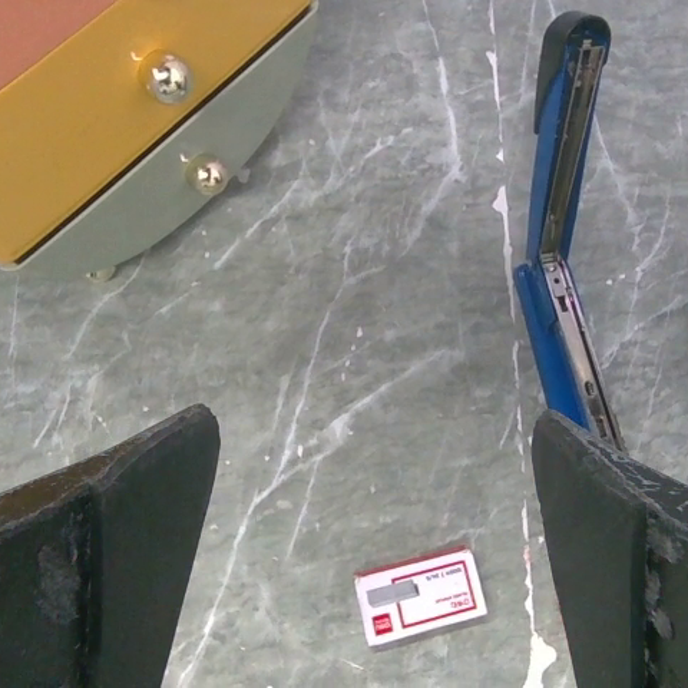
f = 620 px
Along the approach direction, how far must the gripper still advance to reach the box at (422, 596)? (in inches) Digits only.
1.1
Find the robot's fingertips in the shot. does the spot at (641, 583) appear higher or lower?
lower
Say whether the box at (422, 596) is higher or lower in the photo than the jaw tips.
lower
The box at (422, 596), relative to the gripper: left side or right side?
right
